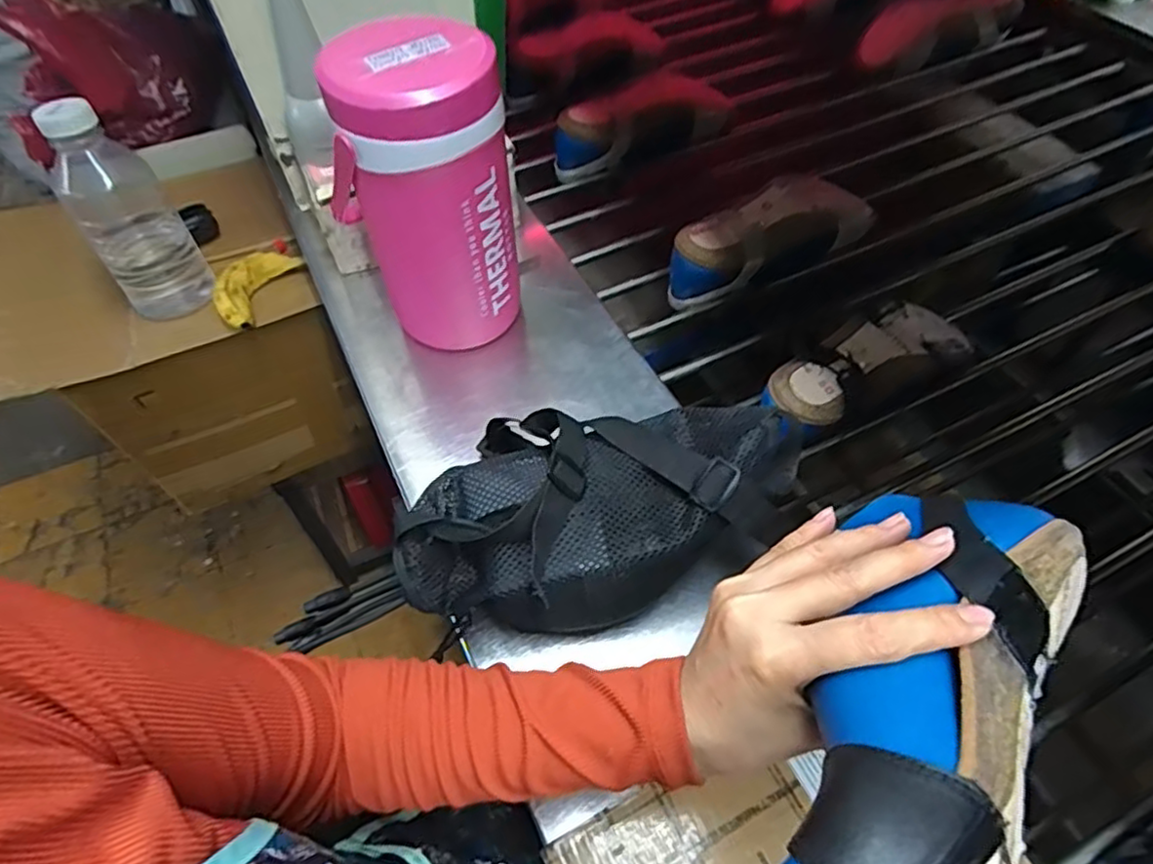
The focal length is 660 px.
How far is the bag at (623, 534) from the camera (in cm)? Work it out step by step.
Opposite edges: (394, 529), (785, 524)
True size ≈ 25.8 cm
Size in the image = √((785 − 394)² + (529 − 524)²) = 391 px
Distance from the camera = focal length × true size / size in the image = 660 × 25.8 / 391 = 43.5 cm
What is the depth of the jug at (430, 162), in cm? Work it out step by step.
Opposite edges: (399, 16), (442, 351)
True size ≈ 26.6 cm
Size in the image = √((442 − 399)² + (351 − 16)²) = 338 px
Distance from the camera = focal length × true size / size in the image = 660 × 26.6 / 338 = 51.9 cm
